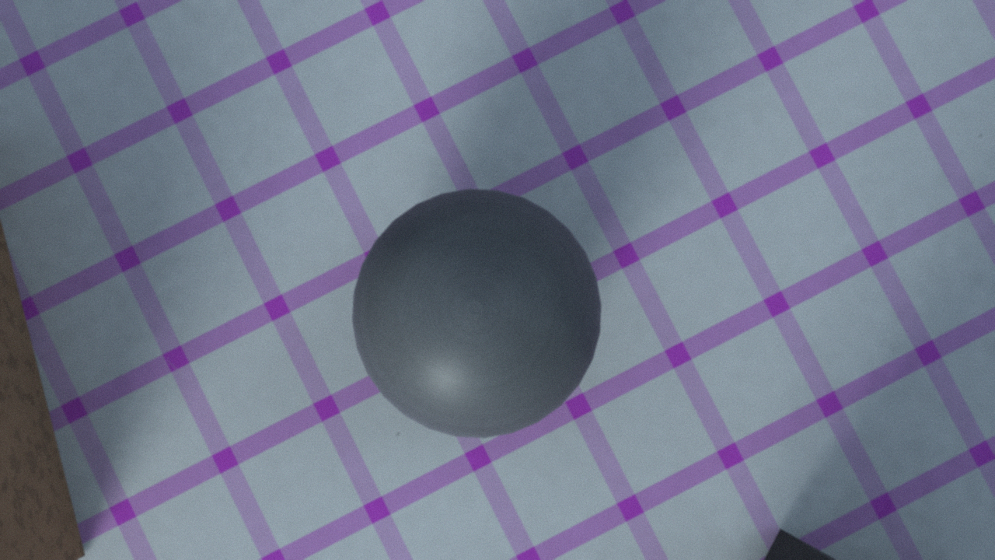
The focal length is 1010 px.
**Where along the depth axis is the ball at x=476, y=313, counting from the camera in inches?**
Around 8.0 inches.

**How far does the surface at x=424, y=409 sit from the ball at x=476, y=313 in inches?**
Around 1.0 inches.

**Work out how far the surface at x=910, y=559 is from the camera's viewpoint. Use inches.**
Around 10.1 inches.

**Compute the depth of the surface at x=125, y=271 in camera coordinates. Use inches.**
Around 10.3 inches.

